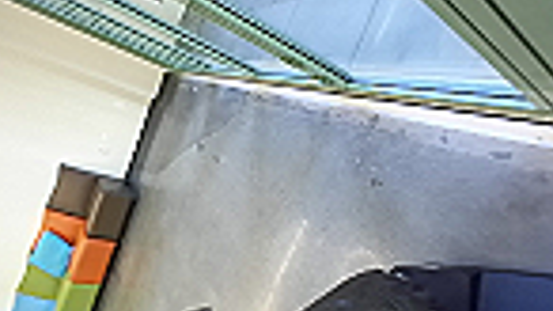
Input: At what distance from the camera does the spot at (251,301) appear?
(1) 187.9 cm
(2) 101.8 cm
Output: (1)
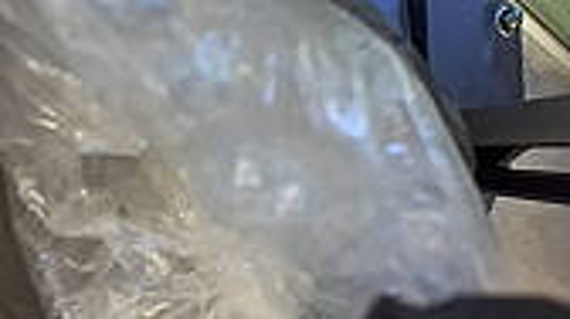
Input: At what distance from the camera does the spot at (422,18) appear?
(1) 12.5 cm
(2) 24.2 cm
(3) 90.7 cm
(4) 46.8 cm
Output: (4)
